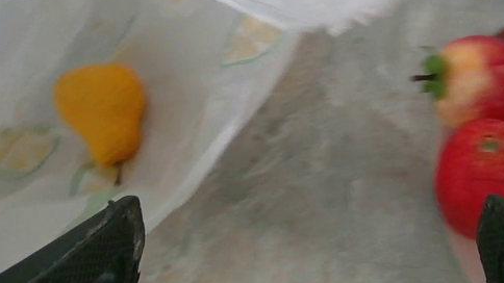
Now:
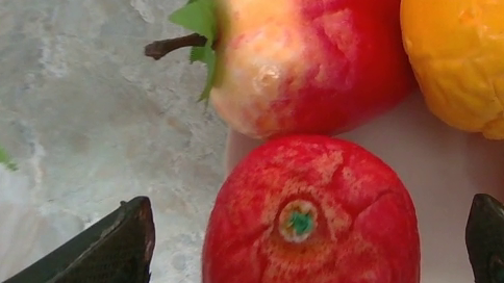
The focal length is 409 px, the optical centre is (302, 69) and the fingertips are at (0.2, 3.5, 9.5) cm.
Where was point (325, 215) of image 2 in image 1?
[502, 143]
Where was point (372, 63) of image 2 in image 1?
out of view
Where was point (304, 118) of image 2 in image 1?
[488, 112]
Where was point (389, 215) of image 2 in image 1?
out of view
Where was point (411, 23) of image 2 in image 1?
out of view
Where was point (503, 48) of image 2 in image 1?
out of view
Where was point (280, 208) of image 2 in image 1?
[480, 140]
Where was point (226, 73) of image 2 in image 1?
[447, 91]
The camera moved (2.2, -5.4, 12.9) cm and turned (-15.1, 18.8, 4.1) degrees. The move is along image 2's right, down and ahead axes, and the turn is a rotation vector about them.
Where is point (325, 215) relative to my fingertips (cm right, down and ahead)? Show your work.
Match in image 1: (502, 143)
Lens distortion: small
With the camera's turn undone = (502, 143) rotated by (15.1, -18.8, -4.1) degrees = (353, 23)
Parallax in y = 23 - 215 = -192 px
Pixels from centre = 23 - 69 = -46 px
Depth = (focal length * move down - pixels from centre * move ahead) / parallax = (409 * (-5.4) - (-46) * 12.9) / (-192) = (-2208.6 - (-593.4)) / (-192) = -1615.2 / (-192) = 8.4 cm
Right of the camera = (x - centre x) * depth / focal length = (325 - 302) * 8.4 / 409 = 0.5 cm
Down from the camera = (y - centre y) * depth / focal length = (215 - 69) * 8.4 / 409 = 3.0 cm
Offset = (right, down, depth) - fingertips = (0.5, 3.0, 8.4) - (0.2, 3.5, 9.5) = (0.3, -0.5, -1.1) cm
Between the fingers? yes
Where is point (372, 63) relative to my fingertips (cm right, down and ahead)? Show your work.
Match in image 1: out of view, so can't triangulate
Estimated depth: about 11.1 cm
Right of the camera = (x - centre x) * depth / focal length = (372 - 302) * 11.1 / 409 = 1.9 cm
Down from the camera = (y - centre y) * depth / focal length = (63 - 69) * 11.1 / 409 = -0.2 cm
Offset = (right, down, depth) - fingertips = (1.9, -0.2, 11.1) - (0.2, 3.5, 9.5) = (1.7, -3.7, 1.6) cm
Between the fingers? no
